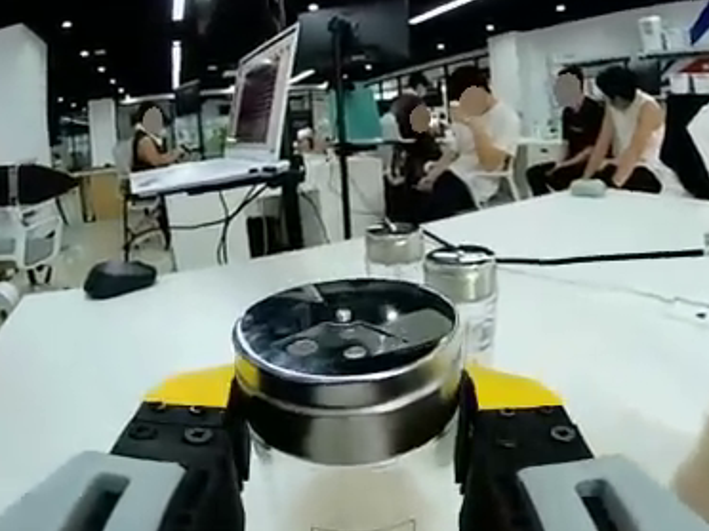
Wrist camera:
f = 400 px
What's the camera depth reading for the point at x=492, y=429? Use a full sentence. From the viewpoint of this photo, the point at x=492, y=429 is 0.08 m away.
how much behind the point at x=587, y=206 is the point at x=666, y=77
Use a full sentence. Seen from the camera, the point at x=666, y=77 lies further off than the point at x=587, y=206 by about 2.60 m.
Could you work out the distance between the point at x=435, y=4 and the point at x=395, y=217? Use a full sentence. distance from the point at x=435, y=4 to the point at x=395, y=217 is roughly 3.48 m
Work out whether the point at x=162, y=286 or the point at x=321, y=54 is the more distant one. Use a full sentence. Of the point at x=162, y=286 and the point at x=321, y=54, the more remote from the camera is the point at x=321, y=54.
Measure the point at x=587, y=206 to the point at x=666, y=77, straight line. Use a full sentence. The actual distance between the point at x=587, y=206 and the point at x=666, y=77 is close to 4.60 m.
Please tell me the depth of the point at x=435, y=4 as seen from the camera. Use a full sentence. In this image, the depth of the point at x=435, y=4 is roughly 4.07 m.
